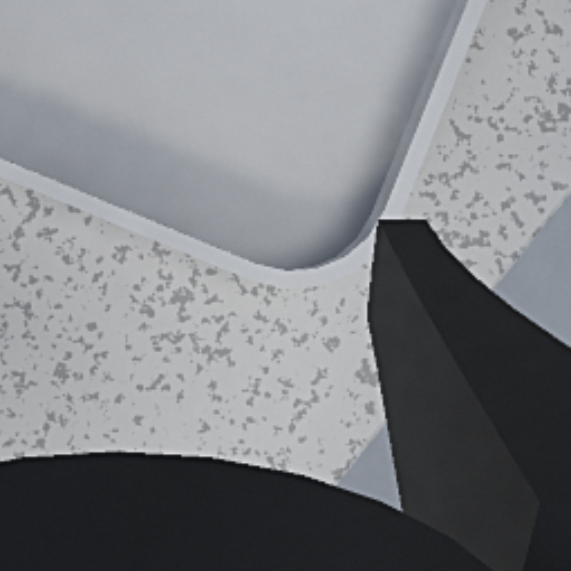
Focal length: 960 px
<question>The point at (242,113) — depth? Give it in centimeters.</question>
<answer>Approximately 41.8 centimeters.</answer>
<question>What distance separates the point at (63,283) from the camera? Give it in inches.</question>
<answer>About 16.5 inches.</answer>
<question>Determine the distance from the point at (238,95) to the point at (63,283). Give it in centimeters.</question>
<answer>Best guess: 11.3 centimeters.</answer>
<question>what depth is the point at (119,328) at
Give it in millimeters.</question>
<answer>Maybe 422 millimeters.</answer>
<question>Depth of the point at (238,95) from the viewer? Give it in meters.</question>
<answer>Approximately 0.417 meters.</answer>
